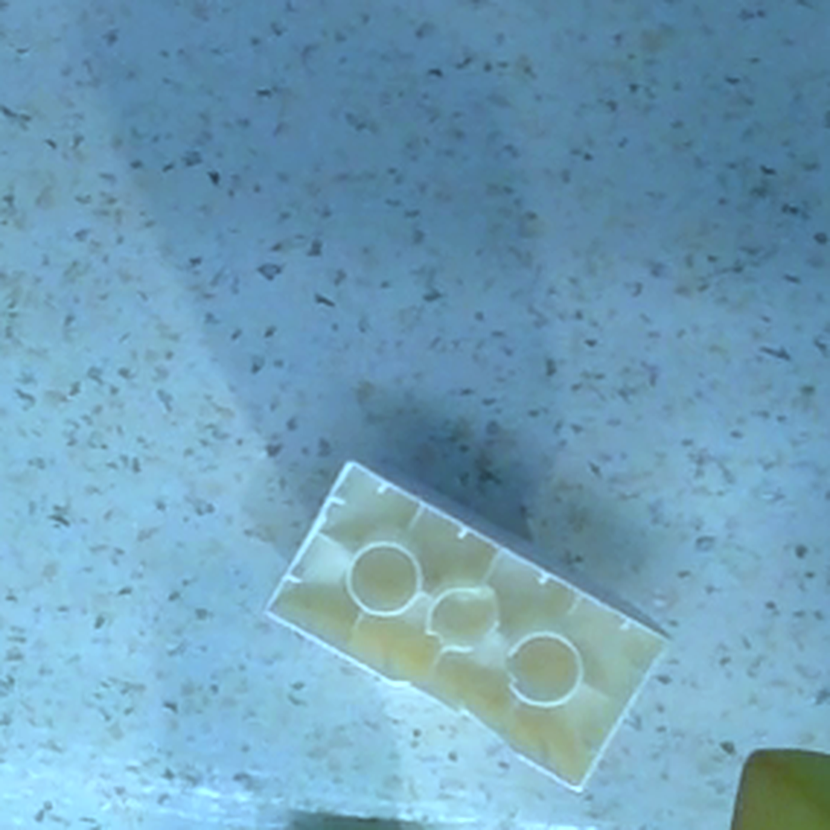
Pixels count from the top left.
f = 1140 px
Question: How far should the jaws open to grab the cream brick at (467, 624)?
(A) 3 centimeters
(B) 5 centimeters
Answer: (A)

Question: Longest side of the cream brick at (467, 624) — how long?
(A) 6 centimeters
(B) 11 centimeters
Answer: (A)

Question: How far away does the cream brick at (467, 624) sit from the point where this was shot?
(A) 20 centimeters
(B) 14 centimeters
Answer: (A)

